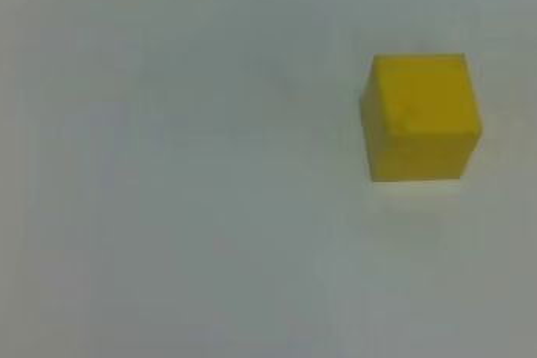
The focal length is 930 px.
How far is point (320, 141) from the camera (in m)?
0.408
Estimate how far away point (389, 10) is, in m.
0.453
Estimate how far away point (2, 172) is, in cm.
38.4
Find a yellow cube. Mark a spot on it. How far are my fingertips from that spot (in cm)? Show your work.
Where the fingertips would meet: at (345, 335), depth: about 12.4 cm
Yellow cube: at (420, 119), depth: about 37.4 cm
Ahead = object depth - fingertip depth = 37.4 - 12.4 = 25.0 cm
Right of the fingertips: about 3.7 cm
Down from the fingertips: about -2.5 cm
Total distance = sqrt(ahead^2 + right^2 + down^2) = sqrt(25.0^2 + 3.7^2 + (-2.5)^2) = 25.4 cm
